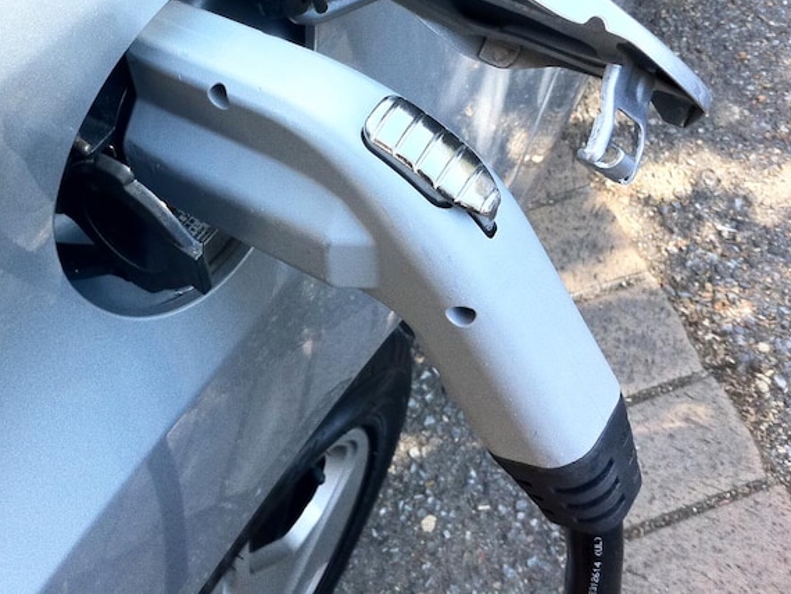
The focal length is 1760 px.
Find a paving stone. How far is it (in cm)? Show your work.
Location: (690, 448)
Edge pixels: (633, 523), (726, 394)
Apparent size = sqrt((726 - 633)**2 + (523 - 394)**2) = 159 px
Actual size ~ 11.0 cm
Depth = focal length * actual size / apparent size = 1760 * 11.0 / 159 = 121.8 cm
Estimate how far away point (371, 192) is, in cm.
66.6
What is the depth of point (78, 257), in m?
0.731
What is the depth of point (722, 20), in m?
1.535
